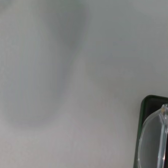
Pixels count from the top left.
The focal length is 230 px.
Query: The spot at (17,85) is how far from the camera?
Result: 268 mm.
Query: The spot at (20,82) from the spot at (6,69), distance?
Result: 23 mm.
Query: Compute the depth of the spot at (20,82) in camera coordinates.
Result: 269 mm.
Query: How much distance lies between the spot at (26,115) and the spot at (63,104), point to point?
Result: 43 mm.
Query: Say the depth of the spot at (120,119).
Result: 257 mm.
Query: Estimate the camera's range to the spot at (26,115).
Result: 259 mm.
